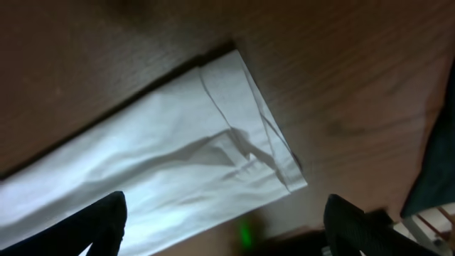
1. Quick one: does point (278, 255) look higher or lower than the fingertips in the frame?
lower
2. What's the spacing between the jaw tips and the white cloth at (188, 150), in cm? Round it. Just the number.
10
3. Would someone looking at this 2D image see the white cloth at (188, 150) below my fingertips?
no
